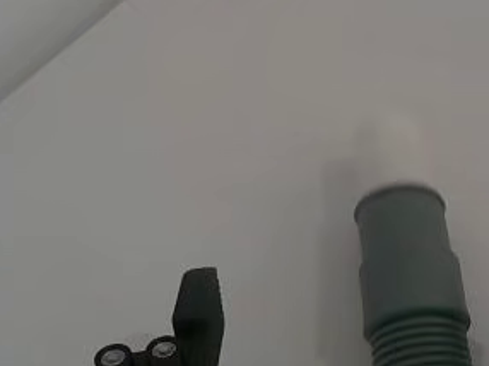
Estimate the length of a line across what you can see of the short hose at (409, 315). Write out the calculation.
Physical size ≈ 2.3 cm
Endpoints: (364, 323), (465, 306)
Apparent size = √((465 − 364)² + (323 − 306)²) = 102 px
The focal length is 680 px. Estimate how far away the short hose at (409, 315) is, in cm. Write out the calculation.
Distance from the camera = focal length × physical size ÷ apparent size = 680 × 2.3 ÷ 102 = 15.3 cm
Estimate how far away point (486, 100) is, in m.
0.208
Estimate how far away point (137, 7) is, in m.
0.224
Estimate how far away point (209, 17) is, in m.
0.222
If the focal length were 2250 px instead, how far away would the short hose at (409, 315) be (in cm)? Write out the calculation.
Distance from the camera = focal length × physical size ÷ apparent size = 2250 × 2.3 ÷ 102 = 50.7 cm
